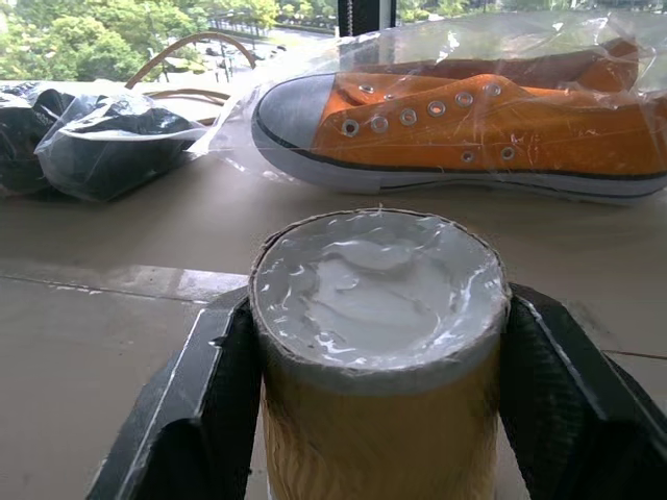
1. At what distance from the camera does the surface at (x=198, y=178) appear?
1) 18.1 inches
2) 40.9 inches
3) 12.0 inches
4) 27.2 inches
3) 12.0 inches
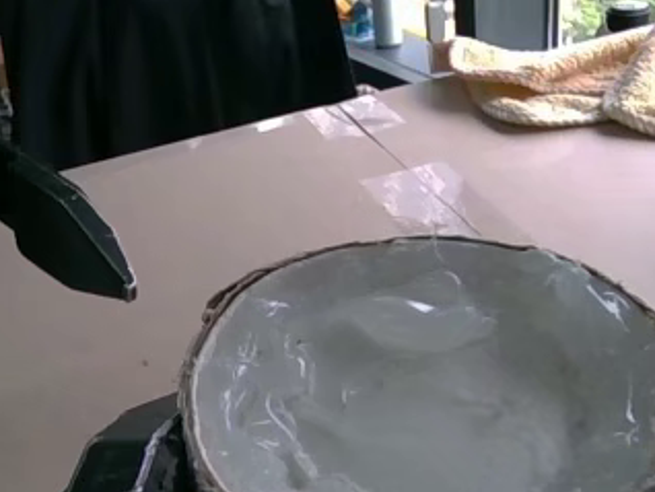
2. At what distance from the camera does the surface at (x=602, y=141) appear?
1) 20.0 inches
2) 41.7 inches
1) 20.0 inches
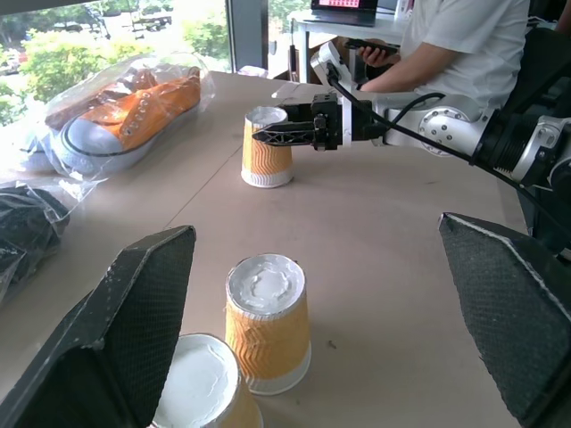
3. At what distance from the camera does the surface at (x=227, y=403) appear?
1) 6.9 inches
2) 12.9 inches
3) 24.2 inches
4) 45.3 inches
1) 6.9 inches
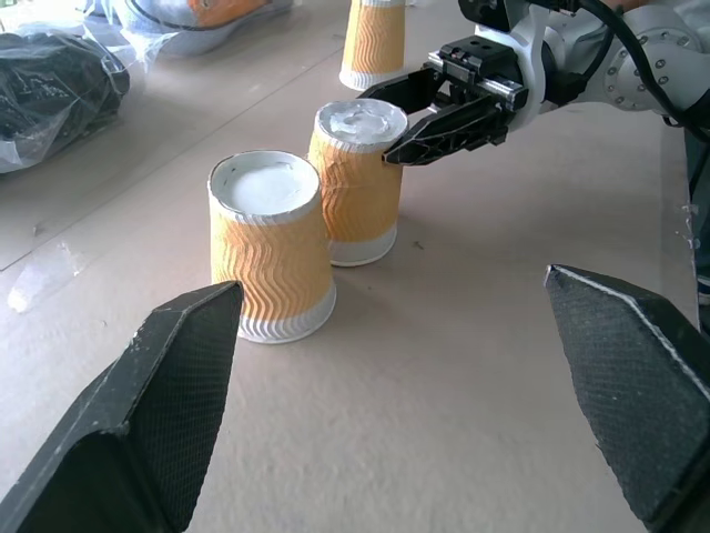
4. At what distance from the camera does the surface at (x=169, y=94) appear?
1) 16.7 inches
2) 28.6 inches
1) 16.7 inches
